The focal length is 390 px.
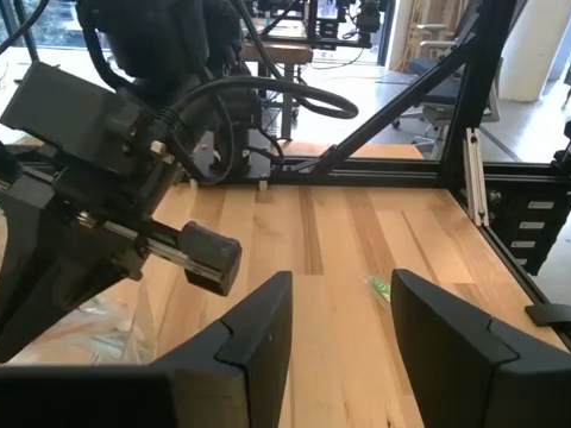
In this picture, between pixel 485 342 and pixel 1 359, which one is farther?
pixel 1 359

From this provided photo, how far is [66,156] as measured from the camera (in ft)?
0.692

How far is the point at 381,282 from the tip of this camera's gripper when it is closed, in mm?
342

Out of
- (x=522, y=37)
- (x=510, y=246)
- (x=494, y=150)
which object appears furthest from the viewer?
(x=522, y=37)

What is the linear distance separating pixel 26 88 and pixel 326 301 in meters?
0.315

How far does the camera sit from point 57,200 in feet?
0.701

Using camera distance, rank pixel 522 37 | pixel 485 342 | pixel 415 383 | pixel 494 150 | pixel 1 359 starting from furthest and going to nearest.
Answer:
1. pixel 522 37
2. pixel 494 150
3. pixel 1 359
4. pixel 415 383
5. pixel 485 342

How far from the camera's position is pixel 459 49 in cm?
51.6

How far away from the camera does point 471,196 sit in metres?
0.556

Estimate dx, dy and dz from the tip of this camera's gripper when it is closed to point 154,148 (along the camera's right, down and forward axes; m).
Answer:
(-0.086, -0.055, 0.099)

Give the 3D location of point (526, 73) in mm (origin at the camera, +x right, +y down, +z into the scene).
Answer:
(2266, -1327, 3461)

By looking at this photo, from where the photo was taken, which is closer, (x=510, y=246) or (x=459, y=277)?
(x=459, y=277)

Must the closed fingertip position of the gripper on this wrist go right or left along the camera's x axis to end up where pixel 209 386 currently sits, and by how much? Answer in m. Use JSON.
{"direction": "left", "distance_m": 0.026}

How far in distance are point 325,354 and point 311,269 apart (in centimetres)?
11.9

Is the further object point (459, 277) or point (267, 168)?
point (267, 168)

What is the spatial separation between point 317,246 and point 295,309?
11.2cm

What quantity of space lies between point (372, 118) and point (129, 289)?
405 millimetres

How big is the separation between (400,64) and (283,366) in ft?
14.082

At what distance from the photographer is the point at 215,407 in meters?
0.045

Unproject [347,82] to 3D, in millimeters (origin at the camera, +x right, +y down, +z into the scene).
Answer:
(596, -1244, 3623)

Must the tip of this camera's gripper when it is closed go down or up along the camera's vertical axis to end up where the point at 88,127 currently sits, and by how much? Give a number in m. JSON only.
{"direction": "up", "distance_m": 0.059}

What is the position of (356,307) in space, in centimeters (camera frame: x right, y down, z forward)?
(7.5, 9.8, 40.0)

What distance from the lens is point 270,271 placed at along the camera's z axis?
446 mm

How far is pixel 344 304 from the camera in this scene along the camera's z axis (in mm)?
402

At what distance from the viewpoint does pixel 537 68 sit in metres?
3.428

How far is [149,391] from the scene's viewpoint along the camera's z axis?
0.035 meters

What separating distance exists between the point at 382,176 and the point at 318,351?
349 mm
